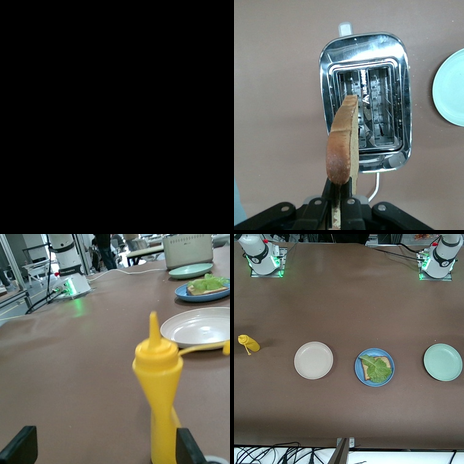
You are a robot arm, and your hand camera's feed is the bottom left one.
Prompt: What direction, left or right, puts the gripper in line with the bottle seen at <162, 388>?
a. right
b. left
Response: a

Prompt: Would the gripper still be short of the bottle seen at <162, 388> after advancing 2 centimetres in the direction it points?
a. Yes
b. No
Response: a

